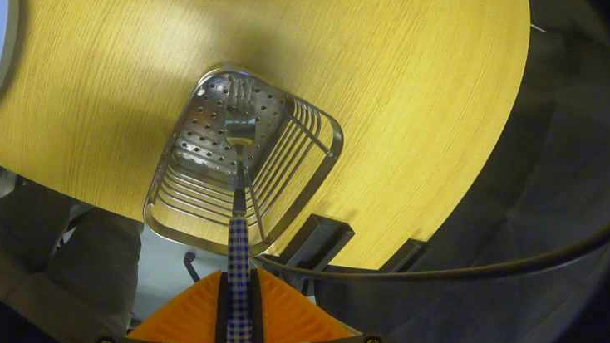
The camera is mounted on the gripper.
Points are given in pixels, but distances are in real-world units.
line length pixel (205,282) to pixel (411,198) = 27.4 centimeters.
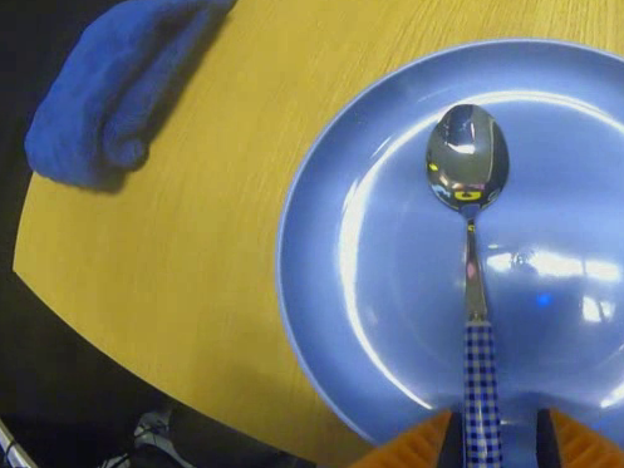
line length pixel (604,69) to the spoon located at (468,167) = 8.2 centimeters.
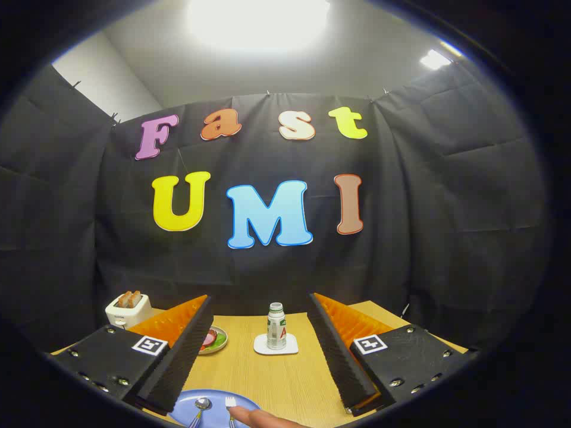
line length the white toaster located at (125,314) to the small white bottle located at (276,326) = 45.9 centimeters.
